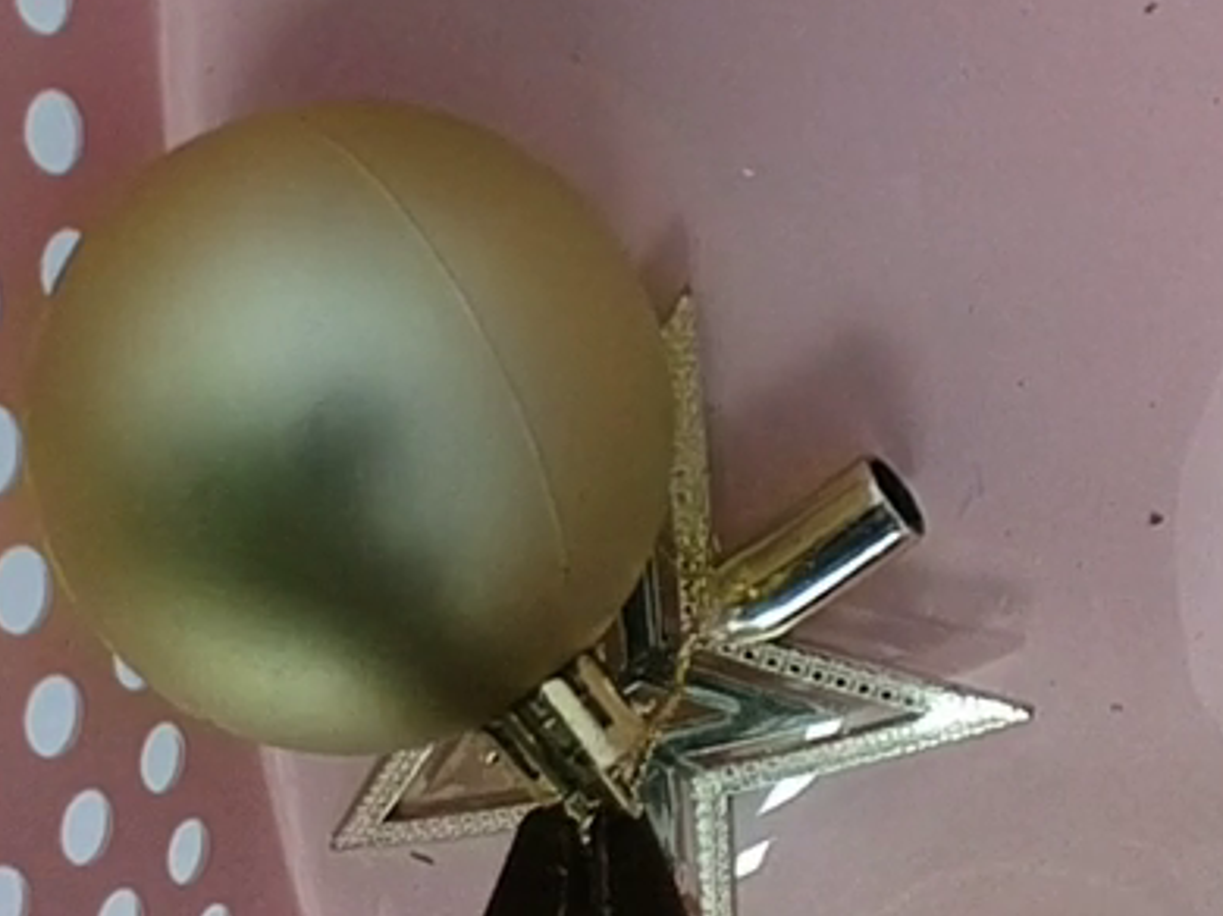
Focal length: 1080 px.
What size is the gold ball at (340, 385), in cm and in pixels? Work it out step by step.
Real span ≈ 5.5 cm
Edges: (272, 113), (428, 737)
Span in pixels = √((428 - 272)² + (737 - 113)²) = 643 px
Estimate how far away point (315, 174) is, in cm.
8.4
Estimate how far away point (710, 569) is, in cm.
11.4
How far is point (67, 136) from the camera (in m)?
0.105
